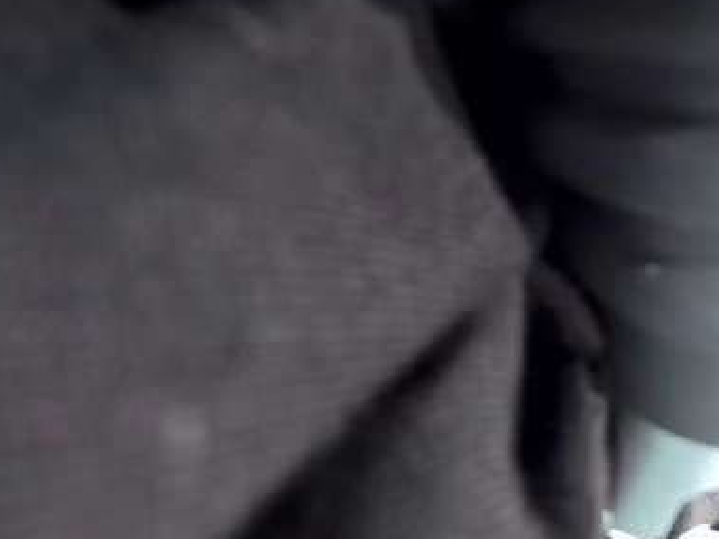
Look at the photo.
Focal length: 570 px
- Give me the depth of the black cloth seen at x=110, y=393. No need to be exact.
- 2 in
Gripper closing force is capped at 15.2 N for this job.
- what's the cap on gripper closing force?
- It's capped at 15.2 N.
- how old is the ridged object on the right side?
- I can't tell its age from a photo.
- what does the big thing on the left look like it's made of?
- Dark woven or ribbed fabric
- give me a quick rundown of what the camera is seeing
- A dark, wrinkled piece of fabric fills most of the view, very close to the camera and blurry. On the right there's a dark, rounded object with ridges or bands, and a bright pale patch shows in the bottom right corner.
